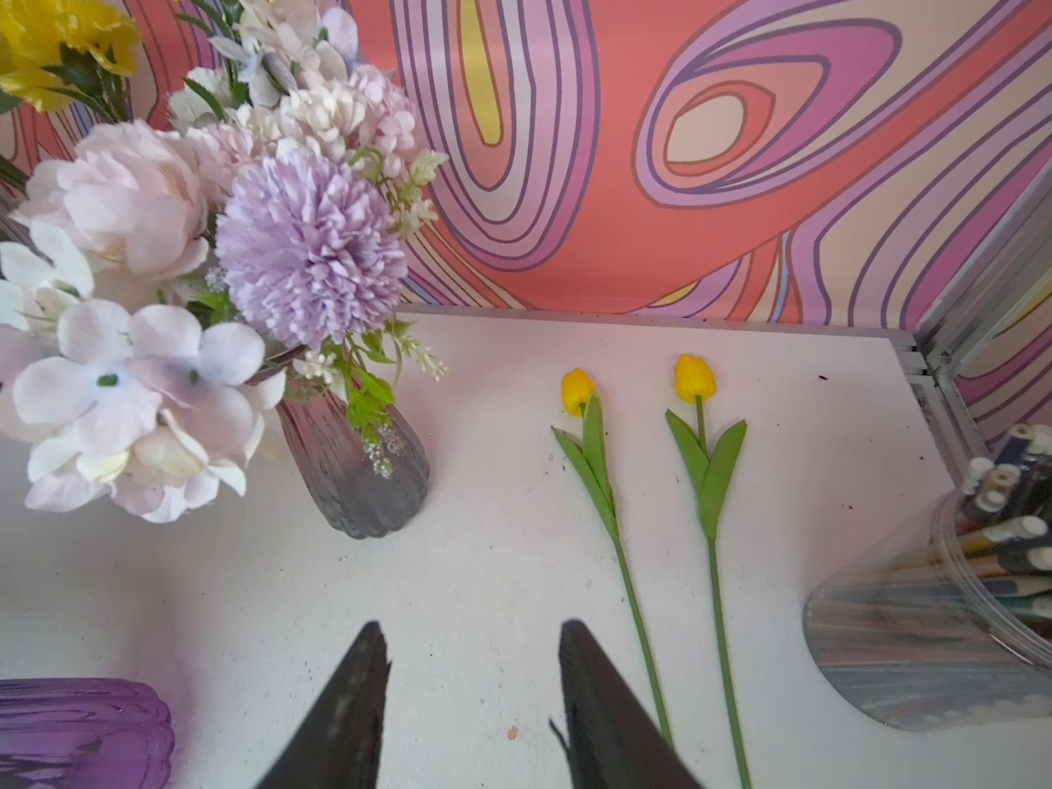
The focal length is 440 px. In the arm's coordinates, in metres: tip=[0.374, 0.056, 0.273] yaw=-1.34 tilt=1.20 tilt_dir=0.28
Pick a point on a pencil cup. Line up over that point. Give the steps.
Pencil cup: pixel (923, 647)
Spot straight below the gripper: (516, 761)
Offset right in the image ≈ 0.208 m
Offset up in the image ≈ 0.035 m
Image right, in the arm's axes = (cos(yaw), sin(yaw)) = (cos(-1.34), sin(-1.34)) = (0.229, -0.973)
Image up, in the arm's axes = (-sin(yaw), cos(yaw)) = (0.973, 0.229)
Move = offset right × image right + offset up × image up = 0.208 × (0.229, -0.973) + 0.035 × (0.973, 0.229) = (0.082, -0.194) m
Goal = tip + move = (0.374, 0.056) + (0.082, -0.194) = (0.456, -0.138) m
Length of the move = √(0.082² + (-0.194)²) = 0.211 m
Lined up before moving (within 0.02 m)? 0.211 ≥ 0.02, so no
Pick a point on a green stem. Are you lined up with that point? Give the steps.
Green stem: pixel (717, 603)
Spot straight below the gripper: (516, 761)
Offset right in the image ≈ 0.154 m
Offset up in the image ≈ 0.086 m
Image right, in the arm's axes = (cos(yaw), sin(yaw)) = (cos(-1.34), sin(-1.34)) = (0.229, -0.973)
Image up, in the arm's axes = (-sin(yaw), cos(yaw)) = (0.973, 0.229)
Move = offset right × image right + offset up × image up = 0.154 × (0.229, -0.973) + 0.086 × (0.973, 0.229) = (0.119, -0.130) m
Goal = tip + move = (0.374, 0.056) + (0.119, -0.130) = (0.493, -0.074) m
Length of the move = √(0.119² + (-0.130)²) = 0.176 m
Lined up (within 0.02 m)? 0.176 ≥ 0.02, so no
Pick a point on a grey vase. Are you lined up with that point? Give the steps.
Grey vase: pixel (367, 505)
Spot straight below the gripper: (516, 761)
Offset right in the image ≈ -0.110 m
Offset up in the image ≈ 0.149 m
Image right, in the arm's axes = (cos(yaw), sin(yaw)) = (cos(-1.34), sin(-1.34)) = (0.229, -0.973)
Image up, in the arm's axes = (-sin(yaw), cos(yaw)) = (0.973, 0.229)
Move = offset right × image right + offset up × image up = -0.110 × (0.229, -0.973) + 0.149 × (0.973, 0.229) = (0.120, 0.141) m
Goal = tip + move = (0.374, 0.056) + (0.120, 0.141) = (0.494, 0.197) m
Length of the move = √(0.120² + 0.141²) = 0.185 m
Lined up (within 0.02 m)? 0.185 ≥ 0.02, so no
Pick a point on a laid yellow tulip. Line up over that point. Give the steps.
Laid yellow tulip: pixel (577, 384)
Spot straight below the gripper: (516, 761)
Offset right in the image ≈ 0.077 m
Offset up in the image ≈ 0.277 m
Image right, in the arm's axes = (cos(yaw), sin(yaw)) = (cos(-1.34), sin(-1.34)) = (0.229, -0.973)
Image up, in the arm's axes = (-sin(yaw), cos(yaw)) = (0.973, 0.229)
Move = offset right × image right + offset up × image up = 0.077 × (0.229, -0.973) + 0.277 × (0.973, 0.229) = (0.287, -0.011) m
Goal = tip + move = (0.374, 0.056) + (0.287, -0.011) = (0.661, 0.045) m
Length of the move = √(0.287² + (-0.011)²) = 0.287 m
Lined up before moving (within 0.02 m)? 0.287 ≥ 0.02, so no
